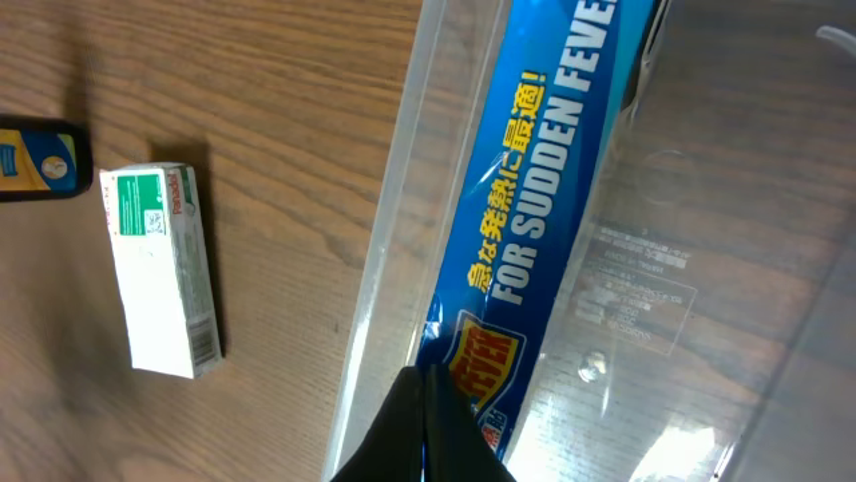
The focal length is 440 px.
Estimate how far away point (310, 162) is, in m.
0.223
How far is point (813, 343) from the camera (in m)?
0.154
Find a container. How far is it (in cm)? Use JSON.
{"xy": [693, 387], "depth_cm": 17.0}
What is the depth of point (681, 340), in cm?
16.9
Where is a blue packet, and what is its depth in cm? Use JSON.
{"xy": [571, 44], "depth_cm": 8.1}
